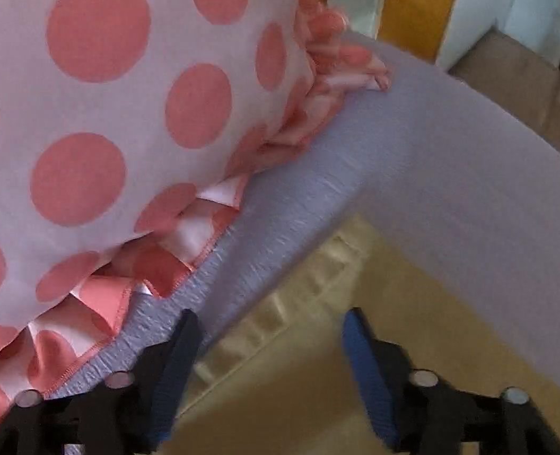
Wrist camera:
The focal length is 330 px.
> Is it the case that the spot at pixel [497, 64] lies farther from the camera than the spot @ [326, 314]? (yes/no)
Yes.
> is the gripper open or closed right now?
it's open
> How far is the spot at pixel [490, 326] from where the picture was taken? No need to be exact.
13 centimetres.
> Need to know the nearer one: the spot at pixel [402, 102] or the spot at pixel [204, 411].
The spot at pixel [204, 411].
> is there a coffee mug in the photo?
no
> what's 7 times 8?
56
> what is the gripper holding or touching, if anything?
it doesn't seem to be holding anything, though its fingers are over a tan piece of fabric.
